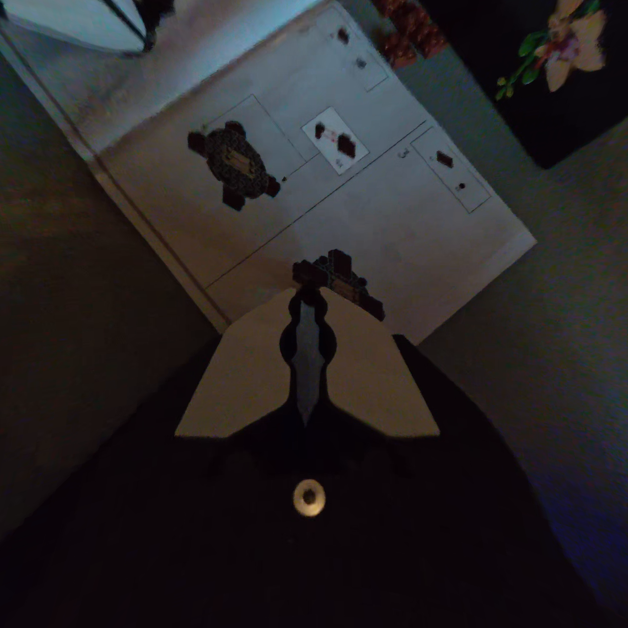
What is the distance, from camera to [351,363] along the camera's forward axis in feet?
0.273

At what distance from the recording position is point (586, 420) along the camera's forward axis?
0.500ft

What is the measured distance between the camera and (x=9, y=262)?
0.476 feet

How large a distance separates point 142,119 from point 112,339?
4.98 inches

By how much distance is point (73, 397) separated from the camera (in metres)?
0.142

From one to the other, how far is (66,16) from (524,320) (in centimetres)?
28.1

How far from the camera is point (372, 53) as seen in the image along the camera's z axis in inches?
6.42

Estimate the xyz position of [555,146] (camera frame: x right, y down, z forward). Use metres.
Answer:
(0.133, -0.092, 0.149)

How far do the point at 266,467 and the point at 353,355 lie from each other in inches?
3.67

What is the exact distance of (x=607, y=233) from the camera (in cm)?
16.2

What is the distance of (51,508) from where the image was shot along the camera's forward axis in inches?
5.10

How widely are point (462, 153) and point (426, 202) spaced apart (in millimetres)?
38

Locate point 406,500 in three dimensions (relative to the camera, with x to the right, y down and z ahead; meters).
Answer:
(0.017, 0.034, 0.050)

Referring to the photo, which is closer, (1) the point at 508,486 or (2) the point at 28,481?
(1) the point at 508,486

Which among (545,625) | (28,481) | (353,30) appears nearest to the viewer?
(545,625)

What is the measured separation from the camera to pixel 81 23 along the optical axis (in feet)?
0.428

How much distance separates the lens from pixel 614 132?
16.7cm

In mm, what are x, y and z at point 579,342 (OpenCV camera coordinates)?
(152, 16, 156)

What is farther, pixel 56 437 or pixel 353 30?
pixel 353 30

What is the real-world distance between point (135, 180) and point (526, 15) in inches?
8.43

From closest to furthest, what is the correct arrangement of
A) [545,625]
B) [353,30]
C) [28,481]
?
[545,625] < [28,481] < [353,30]

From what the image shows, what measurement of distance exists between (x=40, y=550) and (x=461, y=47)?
344 millimetres
